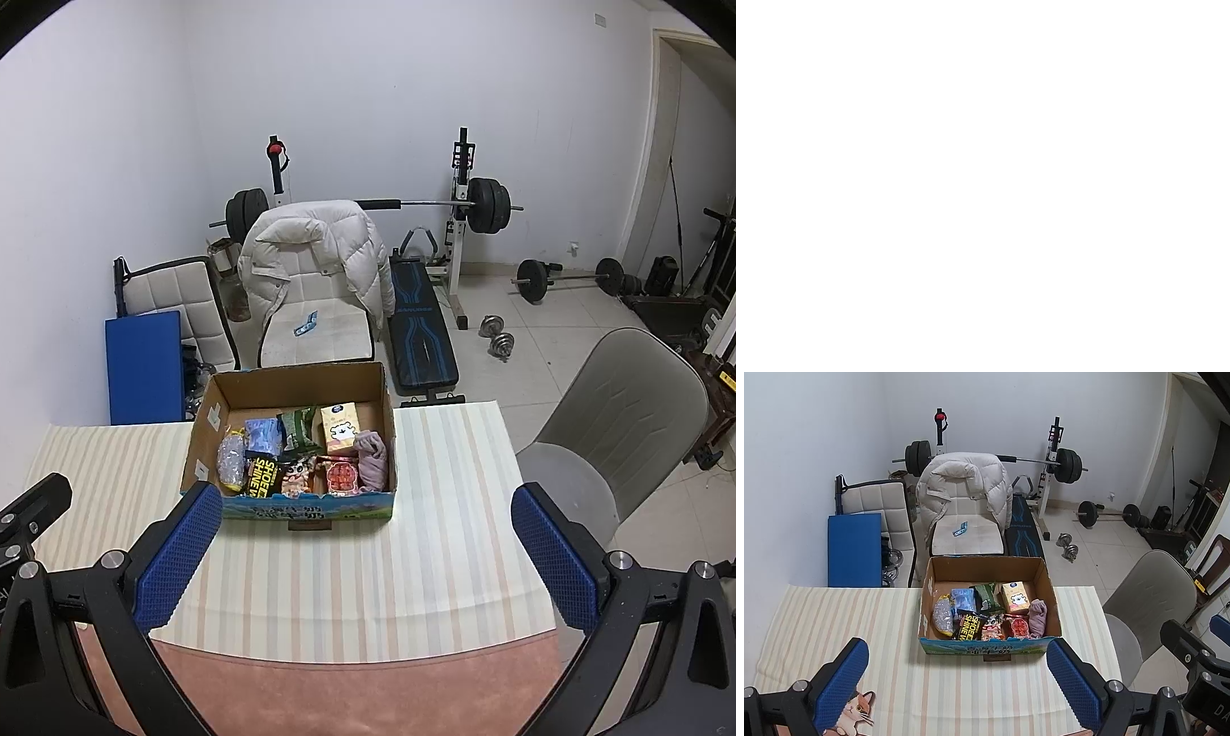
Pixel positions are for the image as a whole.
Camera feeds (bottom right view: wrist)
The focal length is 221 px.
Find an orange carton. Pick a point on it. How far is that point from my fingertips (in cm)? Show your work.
Where the fingertips would meet: pixel (954, 628), depth ≈ 13.1 cm
Orange carton: pixel (1014, 597), depth ≈ 59.0 cm
Forward = object depth − fingertip depth = 59.0 − 13.1 = 45.9 cm
Right of the fingertips ≈ 16.3 cm
Down from the fingertips ≈ 3.6 cm
Total distance = √(forward² + right² + down²) = √(45.9² + 16.3² + 3.6²) = 48.8 cm
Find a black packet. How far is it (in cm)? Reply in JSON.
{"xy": [968, 627], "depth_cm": 54.2}
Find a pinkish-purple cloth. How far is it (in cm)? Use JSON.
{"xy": [1038, 620], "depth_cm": 53.7}
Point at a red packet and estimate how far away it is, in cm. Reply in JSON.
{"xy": [1020, 626], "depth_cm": 54.5}
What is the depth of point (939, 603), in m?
0.597
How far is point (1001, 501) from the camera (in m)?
1.309
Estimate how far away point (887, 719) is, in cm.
42.8
